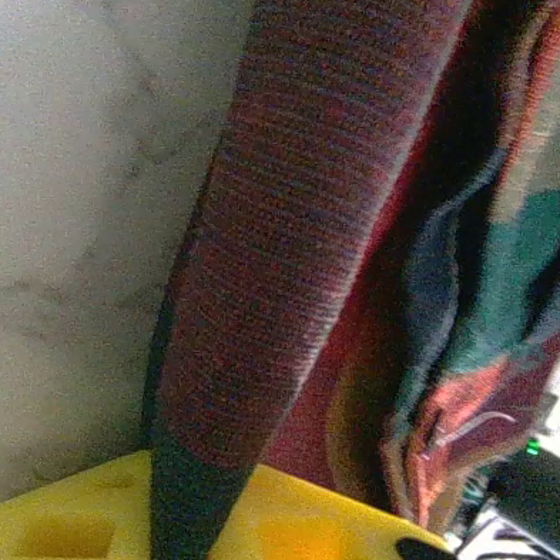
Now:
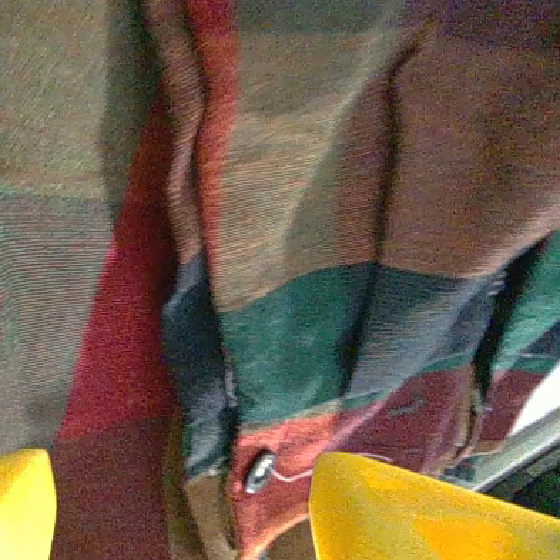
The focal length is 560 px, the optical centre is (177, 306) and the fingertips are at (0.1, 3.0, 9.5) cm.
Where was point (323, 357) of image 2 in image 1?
[520, 295]
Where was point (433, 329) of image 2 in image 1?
out of view
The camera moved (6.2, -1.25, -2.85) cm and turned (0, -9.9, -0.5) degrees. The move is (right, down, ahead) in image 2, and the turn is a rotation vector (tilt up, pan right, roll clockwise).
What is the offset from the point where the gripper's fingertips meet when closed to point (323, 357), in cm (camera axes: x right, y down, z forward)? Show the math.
Match in image 1: (520, 295)
Lens distortion: small
Without the rotation = (520, 295) rotated by (0, 9.9, 0.5) degrees = (671, 297)
Shift in x = 671 - 323 = 348 px
Pixels from centre = 671 - 177 = 494 px
Depth = (focal length * move right - pixels from centre * move ahead) / shift = (560 * 6.2 - 494 * (-2.85)) / 348 = (3472 - (-1407.9)) / 348 = 4879.9 / 348 = 14.0 cm
Right of the camera = (x - centre x) * depth / focal length = (323 - 177) * 14.0 / 560 = 3.6 cm
Down from the camera = (y - centre y) * depth / focal length = (357 - 306) * 14.0 / 560 = 1.3 cm
From the fingertips = (right, down, depth) - fingertips = (3.6, 1.3, 14.0) - (0.1, 3.0, 9.5) = (3.5, -1.7, 4.5) cm
Would closing now pinch that exact spot? no
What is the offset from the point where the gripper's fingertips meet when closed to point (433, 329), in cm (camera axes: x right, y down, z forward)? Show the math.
Match in image 1: out of view, so can't triangulate
Depth ~ 14.0 cm
Right of the camera = (x - centre x) * depth / focal length = (433 - 177) * 14.0 / 560 = 6.4 cm
Down from the camera = (y - centre y) * depth / focal length = (329 - 306) * 14.0 / 560 = 0.6 cm
From the fingertips = (right, down, depth) - fingertips = (6.4, 0.6, 14.0) - (0.1, 3.0, 9.5) = (6.3, -2.4, 4.5) cm
Would closing now pinch that exact spot? no
